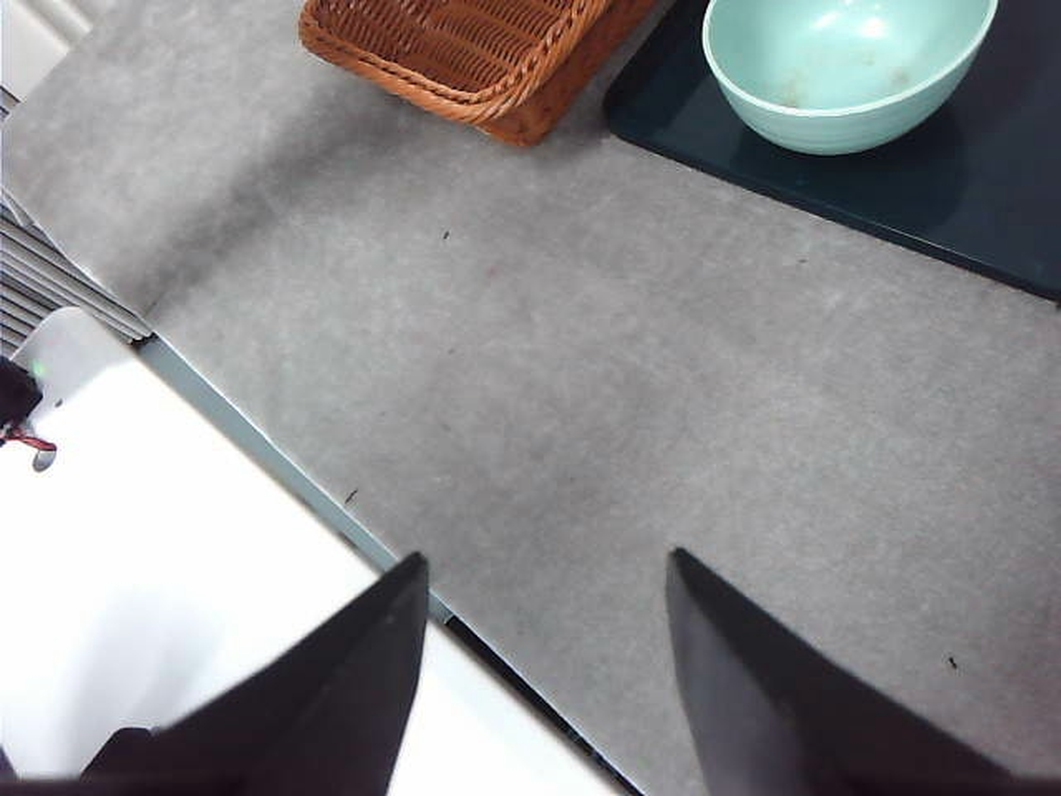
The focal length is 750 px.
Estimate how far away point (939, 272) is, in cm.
32.7
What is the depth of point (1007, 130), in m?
0.340
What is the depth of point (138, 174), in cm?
56.2
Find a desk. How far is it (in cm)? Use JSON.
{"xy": [581, 365], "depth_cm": 36.8}
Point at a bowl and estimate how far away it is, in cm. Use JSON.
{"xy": [846, 68], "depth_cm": 37.8}
